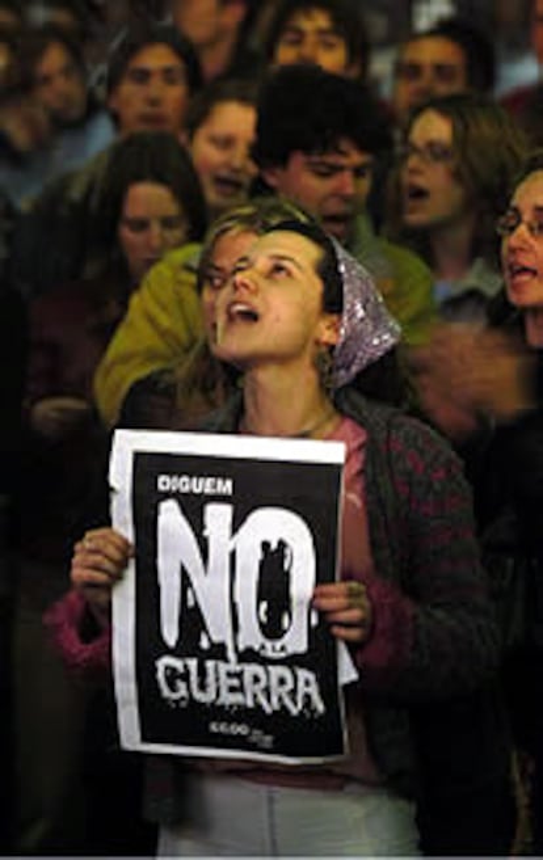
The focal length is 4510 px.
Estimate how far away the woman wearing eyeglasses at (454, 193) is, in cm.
768.0
